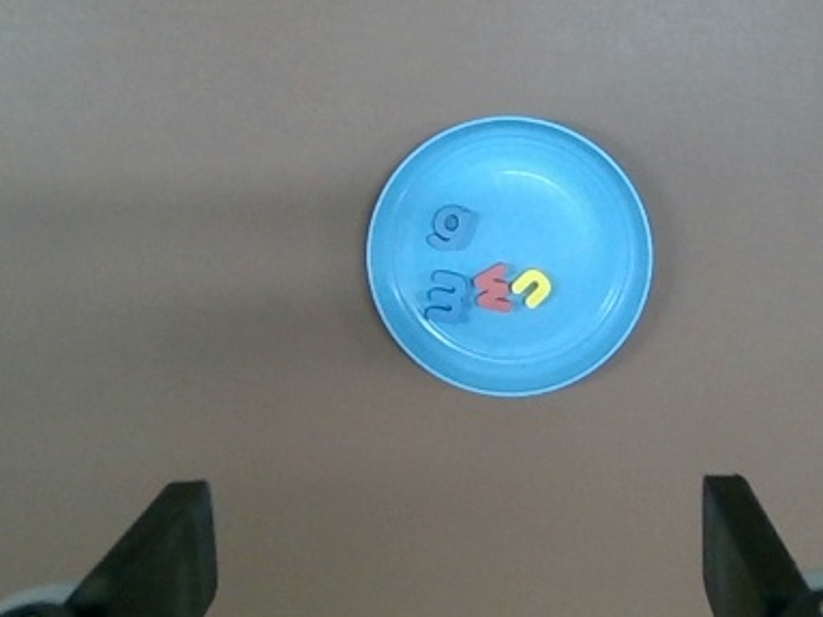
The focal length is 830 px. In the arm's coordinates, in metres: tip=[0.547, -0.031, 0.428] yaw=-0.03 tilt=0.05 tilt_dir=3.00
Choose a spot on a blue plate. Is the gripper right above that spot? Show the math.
Blue plate: at (506, 238)
Where the gripper would land: (521, 206)
Offset right in the image: about -0.011 m
Offset up in the image: about -0.023 m
Image right, in the arm's axes = (cos(yaw), sin(yaw)) = (cos(-0.03), sin(-0.03)) = (1.000, -0.030)
Image up, in the arm's axes = (-sin(yaw), cos(yaw)) = (0.030, 1.000)
Move = offset right * image right + offset up * image up = -0.011 * (1.000, -0.030) + (-0.023) * (0.030, 1.000) = (-0.012, -0.023) m
New position = tip + move = (0.547, -0.031) + (-0.012, -0.023) = (0.535, -0.054) m
Length of the move = sqrt((-0.012)^2 + (-0.023)^2) = 0.026 m
Lined up (within 0.02 m)? 0.026 >= 0.02, so no
